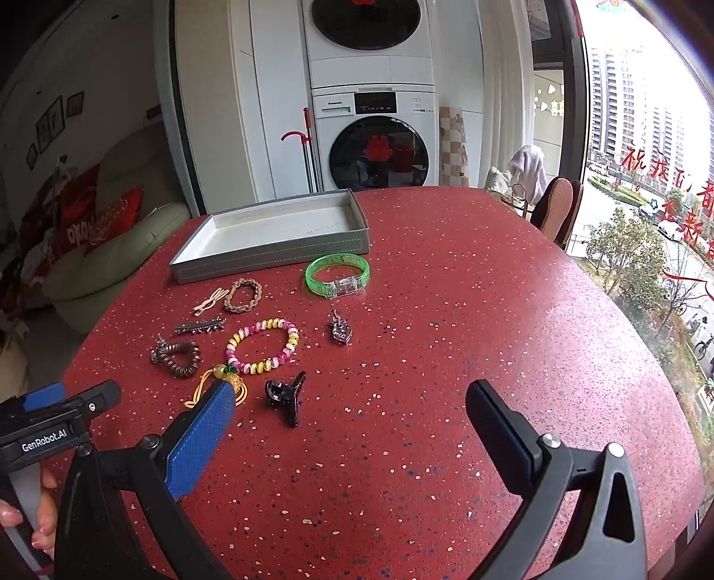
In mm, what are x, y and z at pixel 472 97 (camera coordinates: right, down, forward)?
(673, -1134, 1073)

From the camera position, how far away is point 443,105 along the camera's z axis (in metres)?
1.102

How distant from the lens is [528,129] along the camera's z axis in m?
0.772

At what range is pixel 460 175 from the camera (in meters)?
1.263

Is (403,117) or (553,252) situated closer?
(553,252)

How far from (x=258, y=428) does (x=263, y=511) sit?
64mm

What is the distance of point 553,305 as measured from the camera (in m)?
0.247

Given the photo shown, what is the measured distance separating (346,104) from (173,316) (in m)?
1.201

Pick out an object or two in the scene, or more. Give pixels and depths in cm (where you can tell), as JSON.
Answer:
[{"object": "brown coil hair tie", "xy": [181, 357]}, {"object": "grey tray", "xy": [272, 263], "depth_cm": 34.9}, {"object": "green bangle", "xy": [338, 273]}, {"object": "red speckled round table", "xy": [446, 312], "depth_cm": 25.8}, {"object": "washing machine", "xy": [375, 143], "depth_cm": 114.5}, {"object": "brown braided bracelet", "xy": [243, 295]}]

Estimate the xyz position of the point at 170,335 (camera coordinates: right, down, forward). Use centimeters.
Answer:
(-20.7, 3.5, 26.8)

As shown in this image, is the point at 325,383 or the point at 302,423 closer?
the point at 302,423

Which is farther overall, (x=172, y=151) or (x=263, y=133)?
(x=263, y=133)

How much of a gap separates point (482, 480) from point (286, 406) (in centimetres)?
14.8

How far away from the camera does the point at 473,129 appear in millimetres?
1181

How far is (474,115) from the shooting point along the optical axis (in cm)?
113.6

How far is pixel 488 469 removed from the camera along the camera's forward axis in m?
0.139

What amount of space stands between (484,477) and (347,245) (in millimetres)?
295

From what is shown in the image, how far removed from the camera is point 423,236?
15.36 inches
